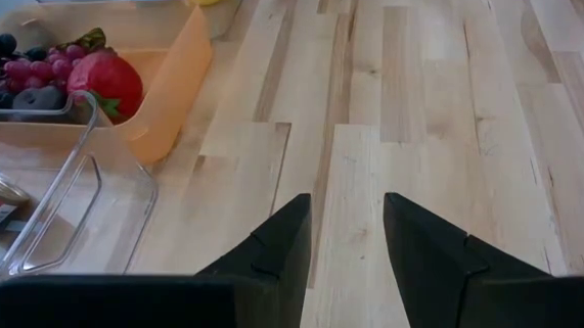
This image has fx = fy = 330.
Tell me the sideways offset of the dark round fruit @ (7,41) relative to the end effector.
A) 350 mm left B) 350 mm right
A
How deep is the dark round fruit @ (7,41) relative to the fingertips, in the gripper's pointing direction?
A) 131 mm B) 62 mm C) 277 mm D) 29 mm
C
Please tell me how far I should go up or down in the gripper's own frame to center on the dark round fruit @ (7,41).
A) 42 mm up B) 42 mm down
A
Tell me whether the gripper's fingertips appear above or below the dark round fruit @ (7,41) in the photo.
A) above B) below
B
